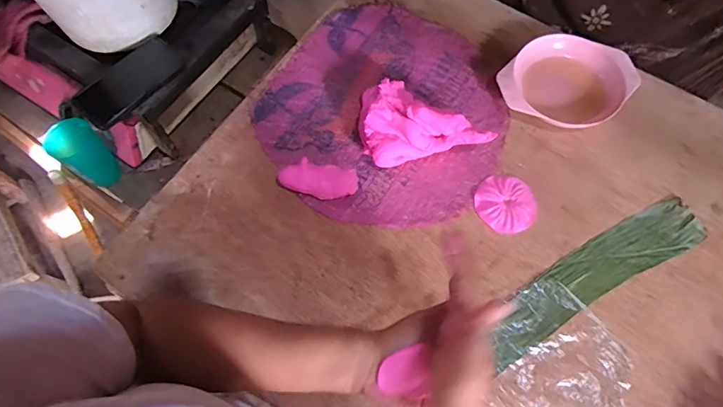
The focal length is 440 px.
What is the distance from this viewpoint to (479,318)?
1.005 ft

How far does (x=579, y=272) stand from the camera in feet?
1.755

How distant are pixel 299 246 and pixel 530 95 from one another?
0.383m

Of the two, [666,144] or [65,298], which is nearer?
[65,298]

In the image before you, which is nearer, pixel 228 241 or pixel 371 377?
pixel 371 377

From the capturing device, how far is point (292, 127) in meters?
0.585

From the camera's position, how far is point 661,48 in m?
0.639

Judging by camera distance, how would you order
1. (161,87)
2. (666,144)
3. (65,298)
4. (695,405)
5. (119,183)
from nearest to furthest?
(65,298) < (695,405) < (666,144) < (161,87) < (119,183)

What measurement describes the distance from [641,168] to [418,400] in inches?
17.19

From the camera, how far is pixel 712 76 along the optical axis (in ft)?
2.011

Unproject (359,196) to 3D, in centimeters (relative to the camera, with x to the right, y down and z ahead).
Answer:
(-0.3, -0.9, 54.9)

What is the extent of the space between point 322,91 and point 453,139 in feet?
0.631

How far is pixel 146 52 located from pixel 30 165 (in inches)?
58.13

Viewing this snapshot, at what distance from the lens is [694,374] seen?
0.497 meters

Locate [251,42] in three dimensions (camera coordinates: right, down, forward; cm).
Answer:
(-22.0, -32.2, 88.2)

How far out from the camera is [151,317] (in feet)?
1.208

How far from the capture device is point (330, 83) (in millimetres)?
612

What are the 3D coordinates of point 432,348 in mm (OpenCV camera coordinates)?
(62, 127, 386)

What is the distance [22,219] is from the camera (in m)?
1.526

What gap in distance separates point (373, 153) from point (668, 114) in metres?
0.422

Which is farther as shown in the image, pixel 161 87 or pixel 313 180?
pixel 161 87

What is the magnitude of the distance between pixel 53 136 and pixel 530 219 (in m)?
0.735

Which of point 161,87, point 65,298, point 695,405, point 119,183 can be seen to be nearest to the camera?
point 65,298
